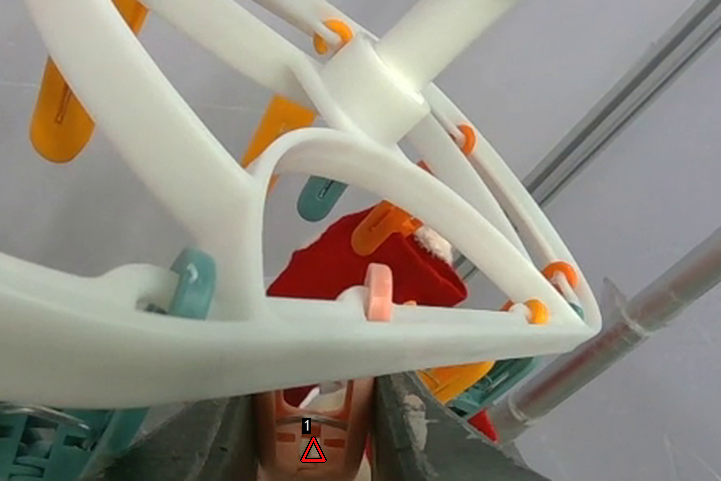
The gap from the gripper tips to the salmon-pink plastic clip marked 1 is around 1 inch.
